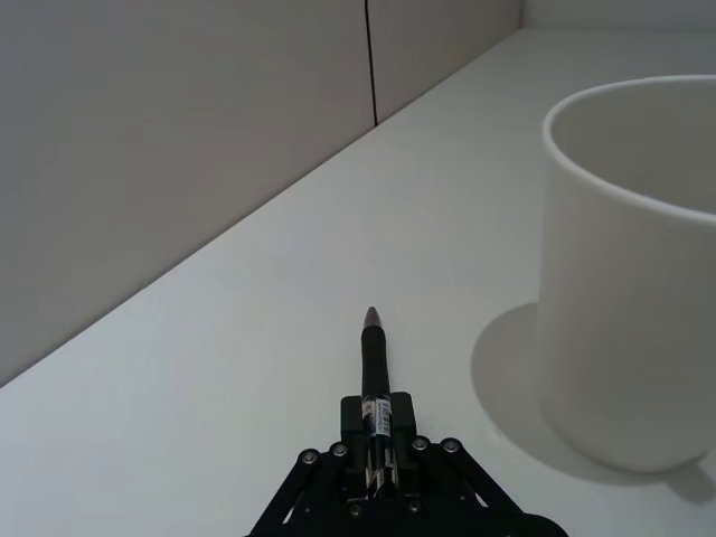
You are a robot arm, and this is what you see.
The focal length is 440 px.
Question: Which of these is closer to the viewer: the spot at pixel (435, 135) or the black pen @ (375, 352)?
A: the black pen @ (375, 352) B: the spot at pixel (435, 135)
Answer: A

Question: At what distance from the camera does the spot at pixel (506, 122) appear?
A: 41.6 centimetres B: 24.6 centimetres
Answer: A

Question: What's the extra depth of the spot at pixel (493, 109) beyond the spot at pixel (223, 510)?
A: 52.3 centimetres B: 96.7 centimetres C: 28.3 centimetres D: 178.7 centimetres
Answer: C

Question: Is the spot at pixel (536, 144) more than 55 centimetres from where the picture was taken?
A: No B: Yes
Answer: A

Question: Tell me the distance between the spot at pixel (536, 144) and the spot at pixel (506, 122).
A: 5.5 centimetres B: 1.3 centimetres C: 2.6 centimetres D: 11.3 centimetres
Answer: A

